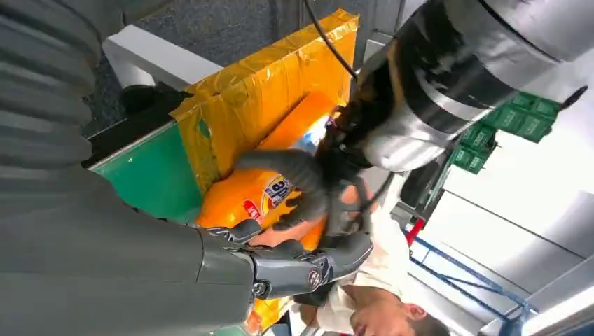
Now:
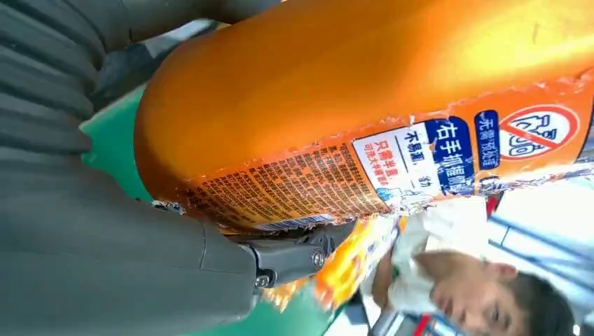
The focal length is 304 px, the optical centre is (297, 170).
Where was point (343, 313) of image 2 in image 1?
[270, 330]
